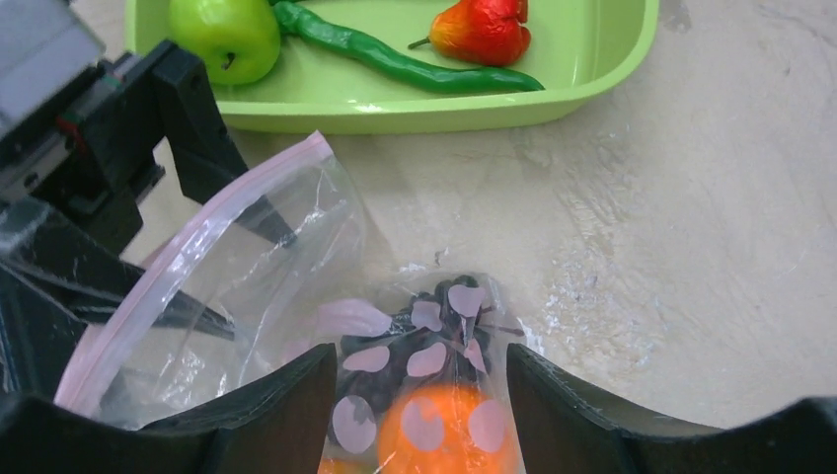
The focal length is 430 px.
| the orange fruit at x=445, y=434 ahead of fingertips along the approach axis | 0.7 inches |
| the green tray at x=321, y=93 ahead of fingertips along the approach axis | 10.4 inches |
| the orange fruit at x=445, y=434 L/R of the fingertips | right |
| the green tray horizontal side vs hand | left |
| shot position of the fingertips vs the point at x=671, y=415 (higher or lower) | higher |
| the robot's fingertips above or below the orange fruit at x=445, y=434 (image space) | above |
